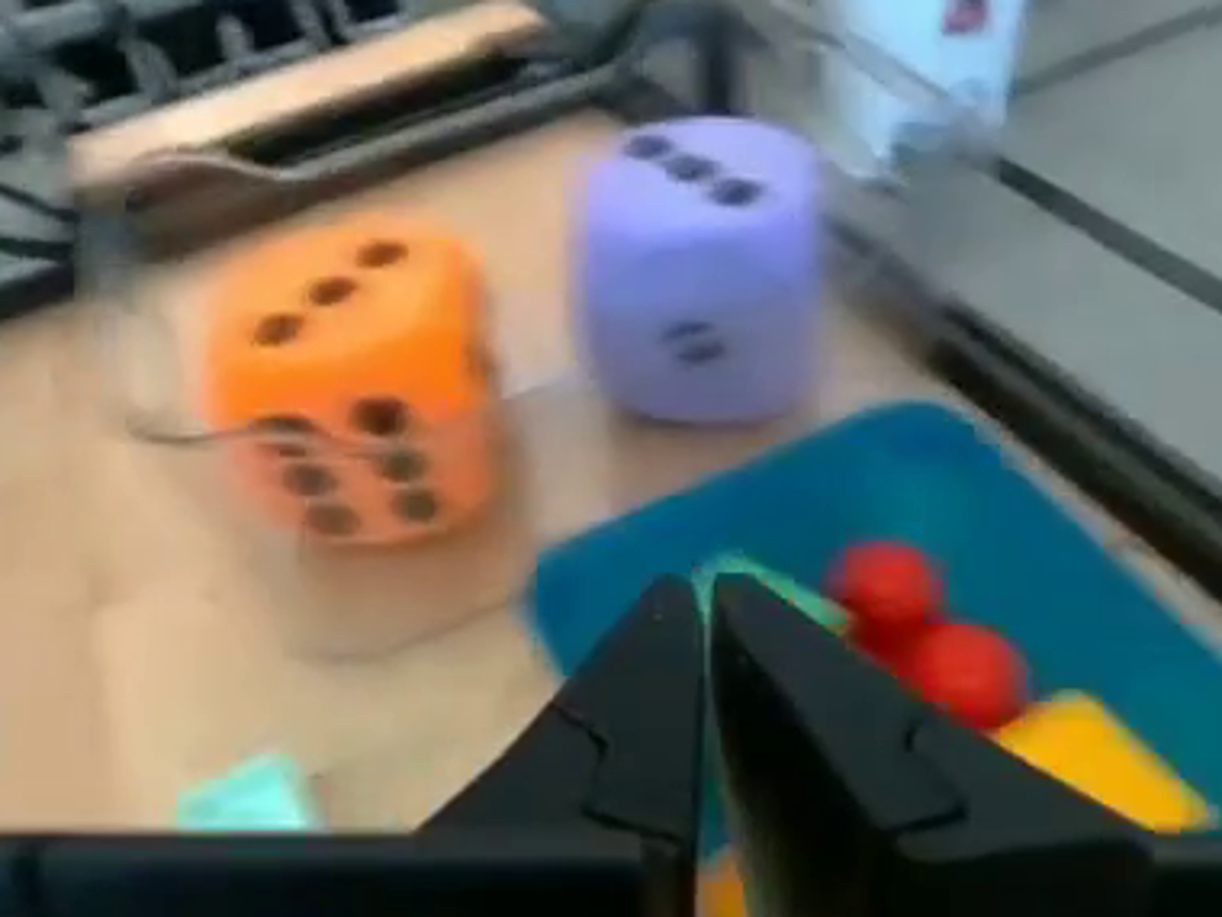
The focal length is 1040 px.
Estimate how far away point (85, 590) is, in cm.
35.9
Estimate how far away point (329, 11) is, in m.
2.010
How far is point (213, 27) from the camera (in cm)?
193.9
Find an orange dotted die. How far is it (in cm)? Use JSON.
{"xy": [348, 384], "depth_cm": 29.7}
